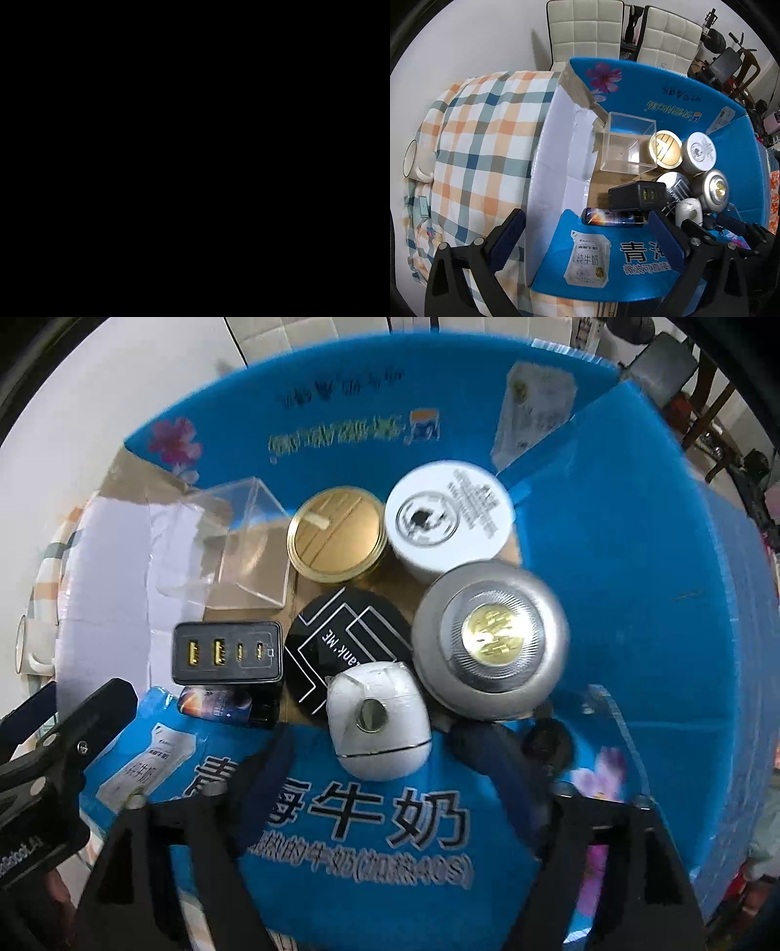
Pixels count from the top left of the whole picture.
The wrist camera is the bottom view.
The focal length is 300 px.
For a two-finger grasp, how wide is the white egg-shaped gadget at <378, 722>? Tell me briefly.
1.7in wide.
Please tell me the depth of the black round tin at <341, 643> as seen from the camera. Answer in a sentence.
I'd say 6.1in.
